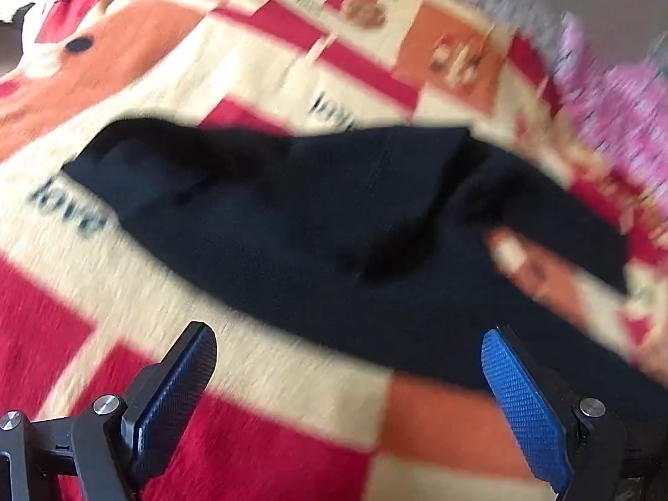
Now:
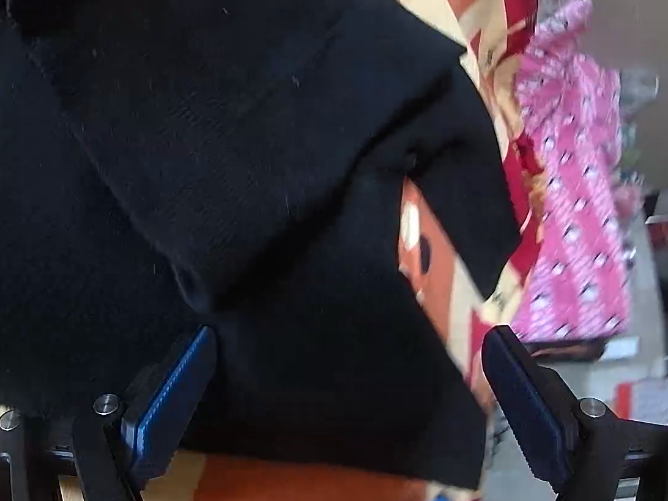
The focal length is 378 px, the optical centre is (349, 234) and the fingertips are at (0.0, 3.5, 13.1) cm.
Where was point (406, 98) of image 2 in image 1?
[442, 167]
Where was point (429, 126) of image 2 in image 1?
[475, 180]
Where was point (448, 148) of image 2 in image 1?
[514, 192]
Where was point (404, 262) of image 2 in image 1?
[515, 276]
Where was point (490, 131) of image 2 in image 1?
[533, 165]
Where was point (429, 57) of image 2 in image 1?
[444, 140]
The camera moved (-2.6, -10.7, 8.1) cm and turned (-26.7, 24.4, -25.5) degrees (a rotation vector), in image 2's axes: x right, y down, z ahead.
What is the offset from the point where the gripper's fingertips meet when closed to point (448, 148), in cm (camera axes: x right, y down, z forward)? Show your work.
Match in image 1: (514, 192)
Lens distortion: small
Without the rotation = (514, 192) rotated by (26.7, -24.4, 25.5) degrees = (398, 55)
Shift in y = 55 - 148 = -93 px
Pixels from centre = 55 - 234 = -179 px
Depth = (focal length * move down - pixels from centre * move ahead) / shift = (378 * (-10.7) - (-179) * 8.1) / (-93) = (-4044.6 - (-1449.9)) / (-93) = -2594.7 / (-93) = 27.9 cm
Right of the camera ≈ 7.6 cm
Down from the camera ≈ -6.6 cm
Offset = (right, down, depth) - fingertips = (7.6, -6.6, 27.9) - (0.0, 3.5, 13.1) = (7.6, -10.1, 14.8) cm
Is that point where the fingertips would close? no
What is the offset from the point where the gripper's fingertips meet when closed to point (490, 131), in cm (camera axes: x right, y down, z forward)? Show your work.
Match in image 1: (533, 165)
Lens distortion: too large to triangulate
Depth ≈ 31.0 cm
Right of the camera ≈ 12.5 cm
Down from the camera ≈ -9.1 cm
Offset = (right, down, depth) - fingertips = (12.5, -9.1, 31.0) - (0.0, 3.5, 13.1) = (12.5, -12.6, 17.9) cm
Is that point where the fingertips would close? no
